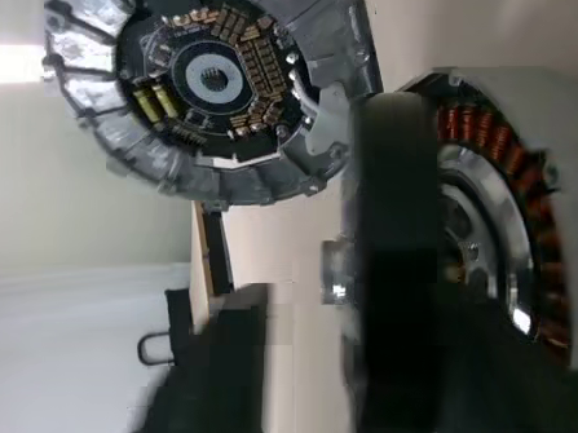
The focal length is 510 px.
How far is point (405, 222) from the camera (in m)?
0.077
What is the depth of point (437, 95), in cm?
11.2
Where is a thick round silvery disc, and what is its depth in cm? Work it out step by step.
Location: (212, 53)
Opposite edges: (45, 69), (378, 69)
Size in pixels = 378 − 45 = 333 px
True size ≈ 9.0 cm
Depth = focal length × true size / size in pixels = 510 × 9.0 / 333 = 13.8 cm
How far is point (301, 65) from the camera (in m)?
0.133
